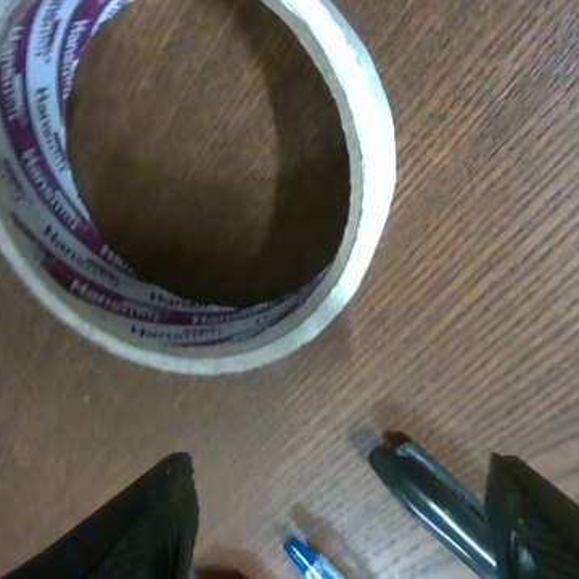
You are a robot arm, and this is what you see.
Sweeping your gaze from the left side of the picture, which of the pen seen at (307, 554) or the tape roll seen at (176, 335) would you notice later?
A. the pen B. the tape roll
A.
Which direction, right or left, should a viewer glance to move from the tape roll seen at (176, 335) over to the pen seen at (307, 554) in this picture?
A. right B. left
A.
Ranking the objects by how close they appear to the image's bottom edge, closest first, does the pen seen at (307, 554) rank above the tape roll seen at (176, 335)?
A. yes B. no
A.
